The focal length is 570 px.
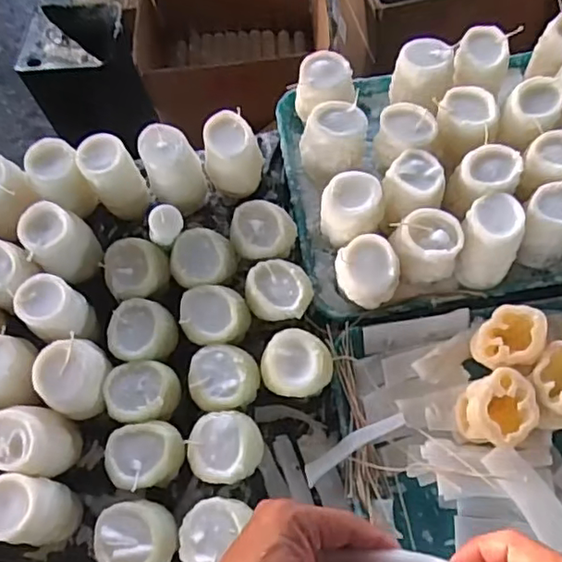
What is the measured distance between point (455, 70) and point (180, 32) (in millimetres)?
688

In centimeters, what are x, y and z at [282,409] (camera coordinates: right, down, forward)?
(0.2, 14.6, 65.2)

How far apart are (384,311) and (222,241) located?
8.21 inches

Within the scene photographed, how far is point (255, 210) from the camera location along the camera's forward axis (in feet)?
2.264

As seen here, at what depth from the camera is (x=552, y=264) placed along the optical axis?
2.268ft

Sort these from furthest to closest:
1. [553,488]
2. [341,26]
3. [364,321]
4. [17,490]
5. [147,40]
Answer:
[341,26], [147,40], [364,321], [553,488], [17,490]

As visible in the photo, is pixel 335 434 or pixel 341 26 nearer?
pixel 335 434

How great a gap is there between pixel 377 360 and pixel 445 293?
0.122 metres

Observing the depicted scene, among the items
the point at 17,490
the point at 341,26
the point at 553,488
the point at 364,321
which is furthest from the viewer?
the point at 341,26

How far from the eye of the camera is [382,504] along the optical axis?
0.593 metres

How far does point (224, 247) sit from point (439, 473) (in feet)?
1.120

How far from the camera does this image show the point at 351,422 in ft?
2.063

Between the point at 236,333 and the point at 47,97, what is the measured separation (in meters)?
1.078

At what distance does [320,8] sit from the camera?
46.89 inches

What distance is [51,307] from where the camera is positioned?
1.995 feet

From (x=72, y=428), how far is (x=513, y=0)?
1122 mm

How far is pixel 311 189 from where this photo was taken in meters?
0.756

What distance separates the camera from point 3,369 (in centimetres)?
60.0

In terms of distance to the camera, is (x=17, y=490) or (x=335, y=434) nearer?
(x=17, y=490)

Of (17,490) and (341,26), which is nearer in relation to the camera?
(17,490)

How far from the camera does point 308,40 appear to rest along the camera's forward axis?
1.325 meters

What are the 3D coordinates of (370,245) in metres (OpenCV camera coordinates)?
(0.095, -0.038, 0.615)

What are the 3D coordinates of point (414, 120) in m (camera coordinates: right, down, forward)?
(0.158, -0.189, 0.678)
